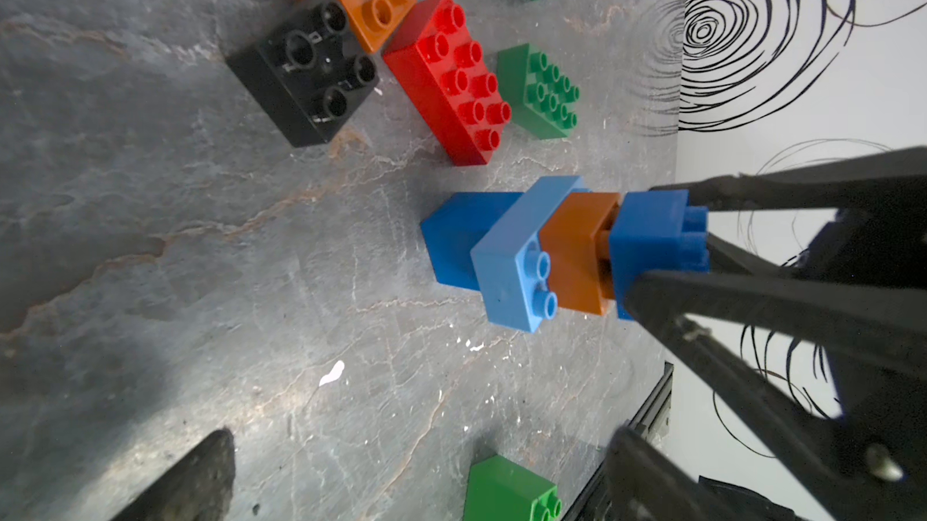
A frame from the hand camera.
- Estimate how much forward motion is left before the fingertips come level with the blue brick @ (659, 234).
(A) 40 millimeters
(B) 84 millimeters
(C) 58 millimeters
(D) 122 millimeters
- A
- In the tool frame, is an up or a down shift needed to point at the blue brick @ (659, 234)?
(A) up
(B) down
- A
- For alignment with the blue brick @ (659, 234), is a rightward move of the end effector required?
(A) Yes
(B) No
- A
